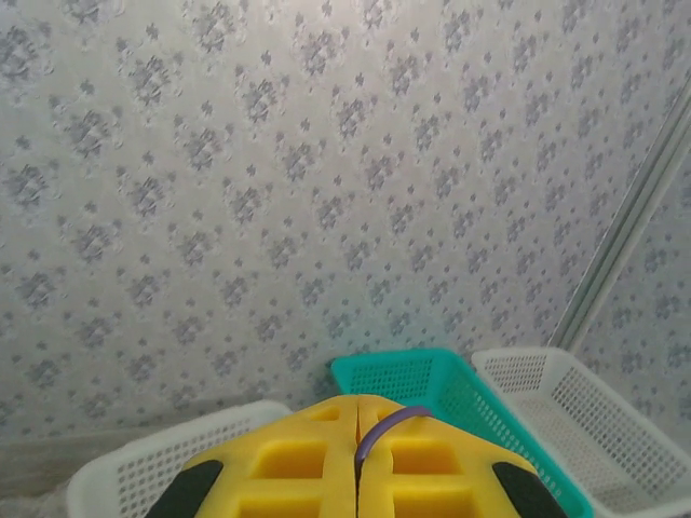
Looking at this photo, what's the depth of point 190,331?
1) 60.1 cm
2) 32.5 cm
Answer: 1
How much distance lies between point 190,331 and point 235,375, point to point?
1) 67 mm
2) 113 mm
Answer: 2
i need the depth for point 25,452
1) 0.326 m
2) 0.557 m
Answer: 2
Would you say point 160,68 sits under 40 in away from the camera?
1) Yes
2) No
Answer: 1
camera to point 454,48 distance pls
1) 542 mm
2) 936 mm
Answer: 1
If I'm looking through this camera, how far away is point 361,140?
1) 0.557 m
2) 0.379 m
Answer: 1
